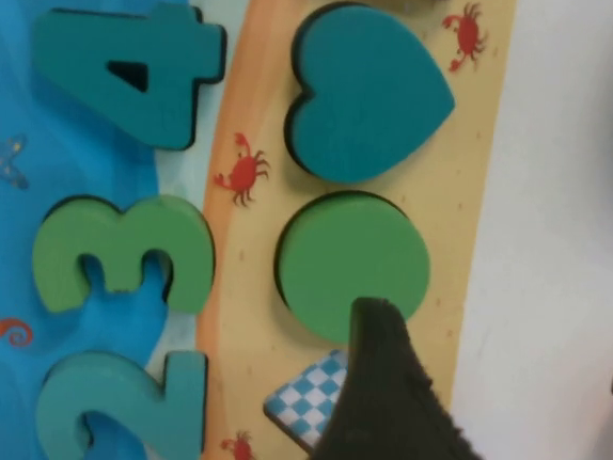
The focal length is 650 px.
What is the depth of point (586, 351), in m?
0.162
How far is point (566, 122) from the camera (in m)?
0.147
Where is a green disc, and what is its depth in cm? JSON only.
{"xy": [350, 264], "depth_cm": 14.1}
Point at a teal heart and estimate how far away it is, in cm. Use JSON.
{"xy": [366, 91], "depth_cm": 13.2}
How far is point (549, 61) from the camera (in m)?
0.143
